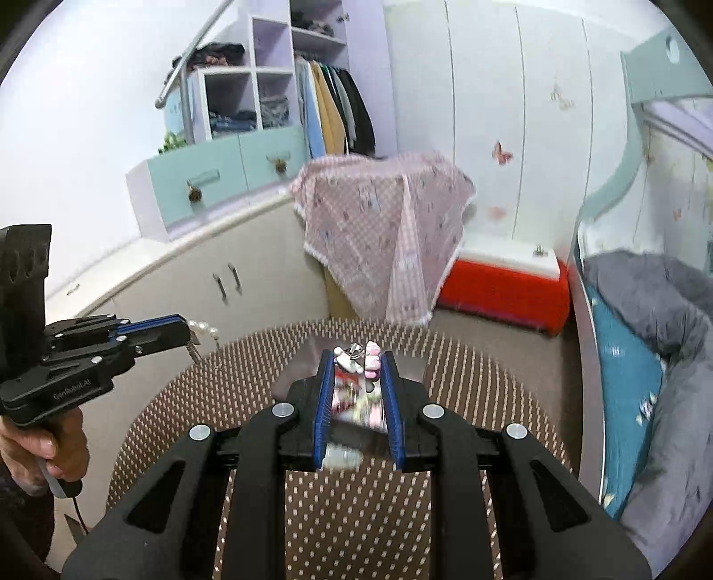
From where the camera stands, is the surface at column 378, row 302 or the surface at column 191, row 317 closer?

The surface at column 191, row 317

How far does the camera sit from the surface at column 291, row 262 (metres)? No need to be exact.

~1.13 m

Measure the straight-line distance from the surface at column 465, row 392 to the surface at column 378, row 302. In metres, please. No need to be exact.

~0.83 m

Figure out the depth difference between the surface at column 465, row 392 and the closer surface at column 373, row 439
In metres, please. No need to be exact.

~0.08 m

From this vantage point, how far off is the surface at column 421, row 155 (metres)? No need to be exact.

~1.28 m

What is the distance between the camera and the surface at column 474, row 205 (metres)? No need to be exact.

~1.43 m

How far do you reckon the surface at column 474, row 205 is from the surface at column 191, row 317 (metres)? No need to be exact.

~1.49 m

